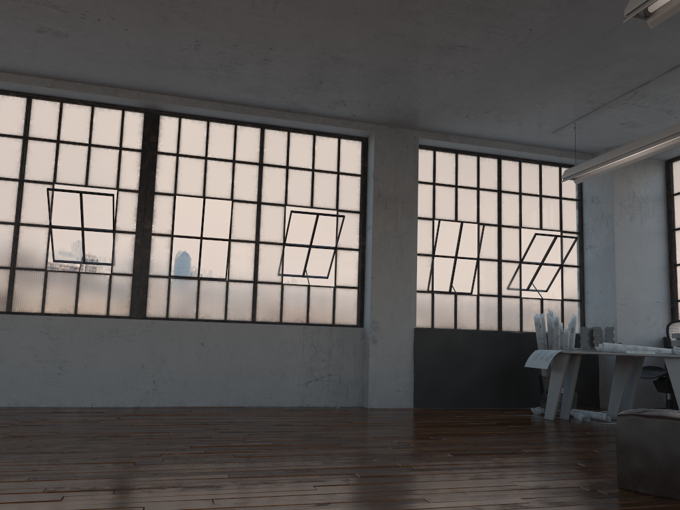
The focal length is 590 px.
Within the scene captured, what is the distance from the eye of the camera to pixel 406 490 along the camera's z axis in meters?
2.90

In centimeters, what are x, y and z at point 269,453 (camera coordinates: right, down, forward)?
(-45, 116, 375)

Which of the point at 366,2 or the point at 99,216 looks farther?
the point at 99,216

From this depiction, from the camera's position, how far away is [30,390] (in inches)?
226

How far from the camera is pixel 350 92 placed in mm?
6043

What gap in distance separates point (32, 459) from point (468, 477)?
2.46 metres

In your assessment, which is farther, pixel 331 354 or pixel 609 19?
pixel 331 354

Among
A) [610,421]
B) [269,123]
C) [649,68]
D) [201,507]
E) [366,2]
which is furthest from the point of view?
[269,123]

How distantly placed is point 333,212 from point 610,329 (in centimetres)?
1212

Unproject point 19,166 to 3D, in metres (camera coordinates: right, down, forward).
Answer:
(-3.27, -1.07, 6.00)

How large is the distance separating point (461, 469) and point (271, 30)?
12.1 ft

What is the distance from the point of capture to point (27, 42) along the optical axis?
205 inches

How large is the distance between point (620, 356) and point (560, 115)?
2671mm

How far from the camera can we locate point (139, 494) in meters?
2.68

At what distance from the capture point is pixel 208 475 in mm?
3075

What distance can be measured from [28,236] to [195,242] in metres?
1.64

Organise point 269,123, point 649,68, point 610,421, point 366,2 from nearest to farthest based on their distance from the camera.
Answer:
point 366,2, point 649,68, point 610,421, point 269,123

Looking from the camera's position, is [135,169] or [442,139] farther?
[442,139]

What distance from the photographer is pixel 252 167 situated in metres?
6.69

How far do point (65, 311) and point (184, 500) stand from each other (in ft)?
13.2

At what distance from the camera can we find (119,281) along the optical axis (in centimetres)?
616

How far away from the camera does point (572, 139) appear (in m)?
7.21

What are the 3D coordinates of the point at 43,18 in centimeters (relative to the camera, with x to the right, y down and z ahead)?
(-241, -206, 479)
